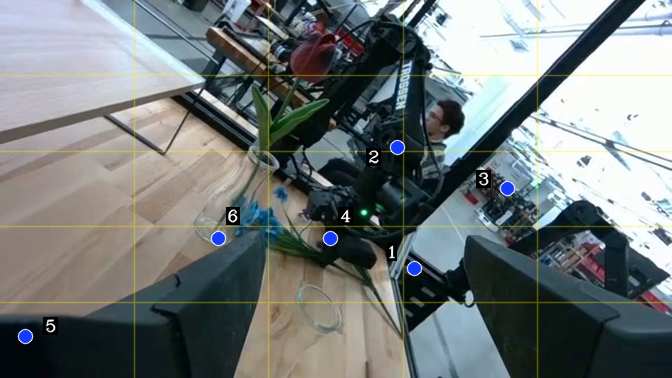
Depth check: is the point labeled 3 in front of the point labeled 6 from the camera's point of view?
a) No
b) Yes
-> a
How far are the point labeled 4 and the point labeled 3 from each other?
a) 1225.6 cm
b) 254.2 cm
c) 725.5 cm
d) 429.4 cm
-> d
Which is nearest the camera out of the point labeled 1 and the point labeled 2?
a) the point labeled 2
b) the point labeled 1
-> a
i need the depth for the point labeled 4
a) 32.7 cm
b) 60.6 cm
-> b
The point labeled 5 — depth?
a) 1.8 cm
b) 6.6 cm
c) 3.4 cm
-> c
